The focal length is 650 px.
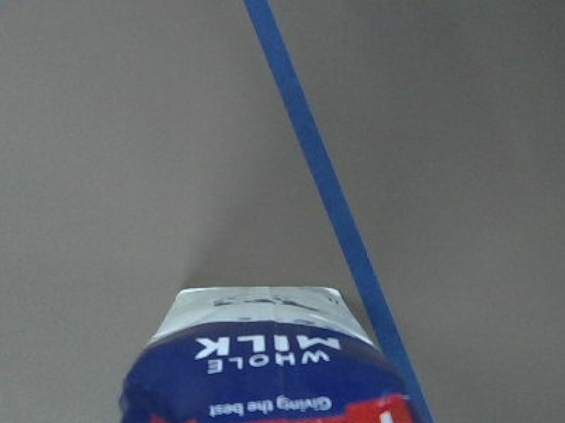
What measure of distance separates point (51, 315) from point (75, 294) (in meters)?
0.015

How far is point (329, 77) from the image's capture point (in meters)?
0.296

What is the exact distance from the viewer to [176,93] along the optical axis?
0.292 m

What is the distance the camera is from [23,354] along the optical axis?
28.9cm

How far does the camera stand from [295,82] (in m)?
0.295

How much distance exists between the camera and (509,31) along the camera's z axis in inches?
11.82

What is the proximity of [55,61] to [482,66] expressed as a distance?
19.1 cm

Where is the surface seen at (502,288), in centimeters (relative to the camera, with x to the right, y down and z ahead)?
(9.9, 3.5, 30.0)

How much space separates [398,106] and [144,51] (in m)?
0.116

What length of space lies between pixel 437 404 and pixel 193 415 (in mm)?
186

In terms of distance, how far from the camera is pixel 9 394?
28.9 centimetres

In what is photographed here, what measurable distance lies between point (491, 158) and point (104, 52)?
0.179 meters

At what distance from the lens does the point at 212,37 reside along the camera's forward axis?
0.962 feet

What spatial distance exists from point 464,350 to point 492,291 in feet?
0.097

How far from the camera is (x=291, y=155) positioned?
0.968 feet

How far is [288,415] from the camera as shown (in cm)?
14.0

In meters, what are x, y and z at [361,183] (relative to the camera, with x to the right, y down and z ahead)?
(0.035, -0.013, 0.297)

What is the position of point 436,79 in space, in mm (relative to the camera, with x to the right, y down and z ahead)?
(68, -59, 298)
